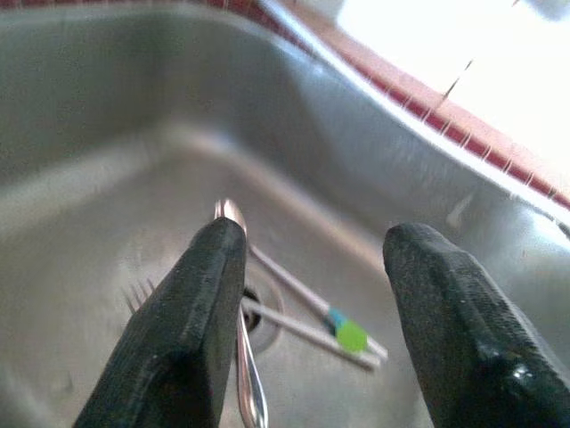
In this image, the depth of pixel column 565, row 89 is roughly 30.8 centimeters.
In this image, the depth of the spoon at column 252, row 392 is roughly 25.9 centimeters.
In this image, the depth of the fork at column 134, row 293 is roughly 27.9 centimeters.
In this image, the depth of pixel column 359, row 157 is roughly 32.8 centimeters.
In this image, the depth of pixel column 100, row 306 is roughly 26.4 centimeters.
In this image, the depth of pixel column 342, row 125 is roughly 32.0 centimeters.
